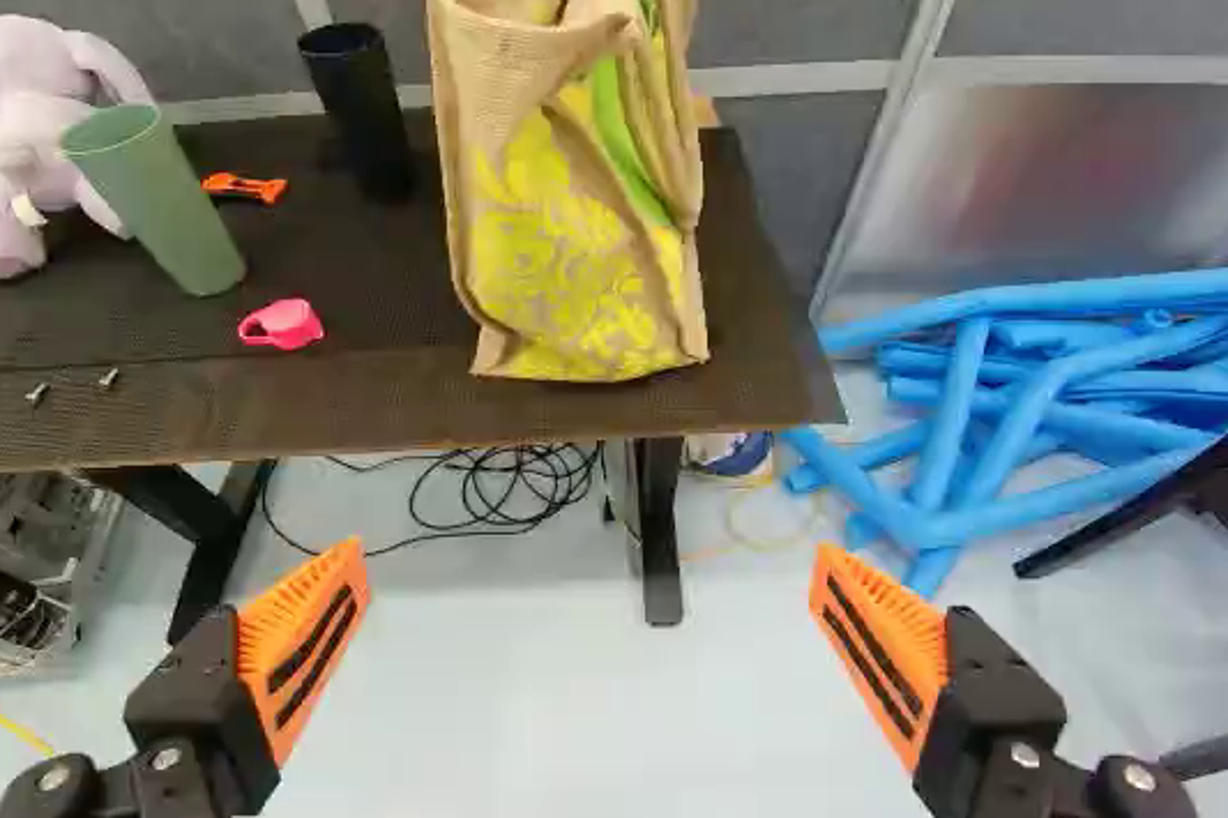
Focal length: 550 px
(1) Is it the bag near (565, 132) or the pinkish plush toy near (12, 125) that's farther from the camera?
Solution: the pinkish plush toy
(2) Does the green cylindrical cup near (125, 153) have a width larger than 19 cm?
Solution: no
